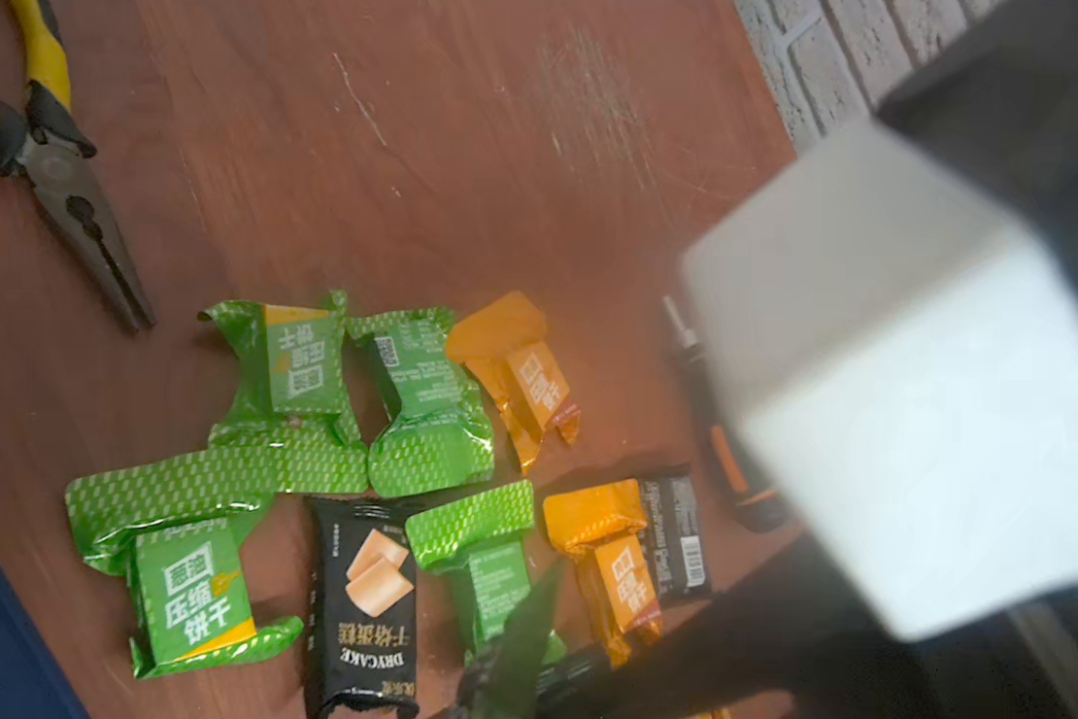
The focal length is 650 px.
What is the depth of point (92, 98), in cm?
26.7
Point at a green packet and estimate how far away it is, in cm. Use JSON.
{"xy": [435, 449], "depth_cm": 29.7}
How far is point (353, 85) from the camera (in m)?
0.35
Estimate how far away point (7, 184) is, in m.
0.24
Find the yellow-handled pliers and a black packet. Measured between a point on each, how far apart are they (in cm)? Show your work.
Yellow-handled pliers: pixel (40, 146), depth ~ 23.9 cm
Black packet: pixel (363, 648), depth ~ 24.8 cm
Offset in the image plane ~ 21.0 cm
Depth offset = 24.8 - 23.9 = 0.9 cm
Distance = sqrt(offset in the image plane**2 + depth offset**2) = sqrt(21.0**2 + 0.9**2) = 21.0 cm
